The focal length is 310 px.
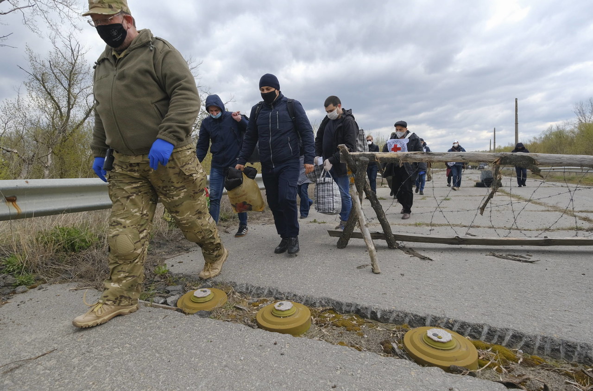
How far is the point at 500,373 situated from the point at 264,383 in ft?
3.71

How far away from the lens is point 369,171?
8.14 m

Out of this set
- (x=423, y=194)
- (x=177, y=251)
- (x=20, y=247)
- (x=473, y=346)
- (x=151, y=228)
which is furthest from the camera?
(x=423, y=194)

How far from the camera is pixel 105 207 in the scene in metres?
3.56

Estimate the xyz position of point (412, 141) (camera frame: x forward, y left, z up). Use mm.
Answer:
(6605, -2438, 1139)

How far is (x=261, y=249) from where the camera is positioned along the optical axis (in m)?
3.69

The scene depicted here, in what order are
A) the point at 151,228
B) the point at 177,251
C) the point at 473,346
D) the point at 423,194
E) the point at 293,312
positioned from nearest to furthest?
the point at 473,346 < the point at 293,312 < the point at 151,228 < the point at 177,251 < the point at 423,194

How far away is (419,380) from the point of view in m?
1.41

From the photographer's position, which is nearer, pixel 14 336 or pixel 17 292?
pixel 14 336

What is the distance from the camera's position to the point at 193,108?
224 cm

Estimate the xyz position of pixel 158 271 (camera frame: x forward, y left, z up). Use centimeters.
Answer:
(287, 126, -69)

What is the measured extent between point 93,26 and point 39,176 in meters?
7.07

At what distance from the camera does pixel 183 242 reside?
3.97 m

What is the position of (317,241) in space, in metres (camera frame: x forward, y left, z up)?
(4.00, -0.27, -0.58)

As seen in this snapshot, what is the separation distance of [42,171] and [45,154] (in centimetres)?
44

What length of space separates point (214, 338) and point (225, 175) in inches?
113

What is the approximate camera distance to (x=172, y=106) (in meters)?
2.18

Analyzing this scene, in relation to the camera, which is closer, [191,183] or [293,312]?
[293,312]

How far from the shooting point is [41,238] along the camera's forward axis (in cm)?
305

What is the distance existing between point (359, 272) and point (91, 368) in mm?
2028

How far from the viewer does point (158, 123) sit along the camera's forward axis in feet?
7.41

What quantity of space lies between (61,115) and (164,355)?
973cm

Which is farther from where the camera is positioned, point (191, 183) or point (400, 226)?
point (400, 226)
